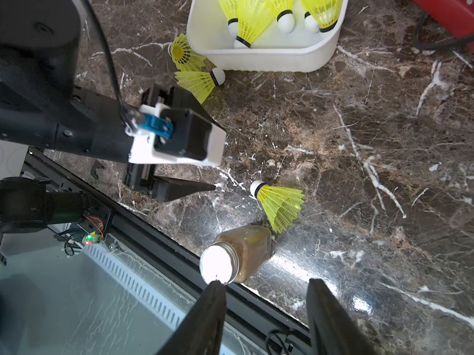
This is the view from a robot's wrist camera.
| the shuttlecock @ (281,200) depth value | 10.6 inches |
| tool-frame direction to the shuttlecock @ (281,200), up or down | Down |
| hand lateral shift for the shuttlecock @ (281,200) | Right: 0.8 inches |
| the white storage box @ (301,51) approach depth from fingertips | 9.2 inches |
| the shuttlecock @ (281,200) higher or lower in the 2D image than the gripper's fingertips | Higher |
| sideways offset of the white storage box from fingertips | Right: 1.7 inches |
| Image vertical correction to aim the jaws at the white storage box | Up |
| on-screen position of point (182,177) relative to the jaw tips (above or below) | Above |
